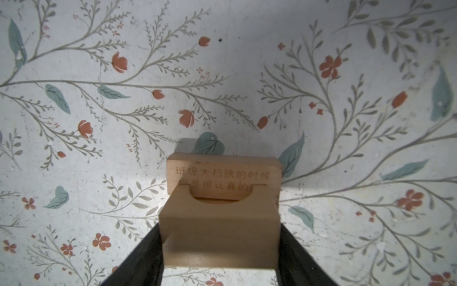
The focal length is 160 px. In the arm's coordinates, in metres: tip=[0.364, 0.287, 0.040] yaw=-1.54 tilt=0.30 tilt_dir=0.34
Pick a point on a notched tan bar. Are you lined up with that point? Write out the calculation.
Notched tan bar: pixel (220, 222)
Spot straight below the gripper: (218, 231)
Gap right in the picture ≈ 0.003 m
Gap up in the picture ≈ 0.017 m
Picture right, in the arm's axes = (cos(yaw), sin(yaw)) = (cos(-1.54), sin(-1.54)) = (0.031, -1.000)
Picture up, in the arm's axes = (-sin(yaw), cos(yaw)) = (1.000, 0.031)
Move = gap right × picture right + gap up × picture up = 0.003 × (0.031, -1.000) + 0.017 × (1.000, 0.031) = (0.017, -0.002) m
New position = tip + move = (0.364, 0.287) + (0.017, -0.002) = (0.381, 0.285) m
Length of the move = √(0.017² + (-0.002)²) = 0.017 m
Lined up (within 0.02 m)? 0.017 < 0.02, so yes
